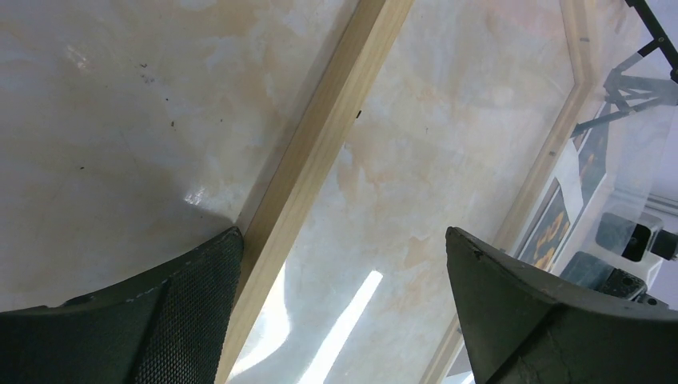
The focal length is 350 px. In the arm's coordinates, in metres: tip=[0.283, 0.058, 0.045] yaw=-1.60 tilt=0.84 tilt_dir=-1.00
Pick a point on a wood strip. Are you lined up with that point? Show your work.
Wood strip: pixel (372, 30)
Going straight down, the gripper lands at: (308, 215)
Gap right in the image ≈ 0.035 m
Gap up in the image ≈ 0.081 m
Image right, in the arm's axes = (cos(yaw), sin(yaw)) = (cos(-1.60), sin(-1.60)) = (-0.029, -1.000)
Image up, in the arm's axes = (-sin(yaw), cos(yaw)) = (1.000, -0.029)
Move = gap right × image right + gap up × image up = 0.035 × (-0.029, -1.000) + 0.081 × (1.000, -0.029) = (0.080, -0.037) m
New position = tip + move = (0.283, 0.058) + (0.080, -0.037) = (0.363, 0.021) m
Distance to move = √(0.080² + (-0.037)²) = 0.088 m
Lined up (within 0.02 m)? 0.088 ≥ 0.02, so no
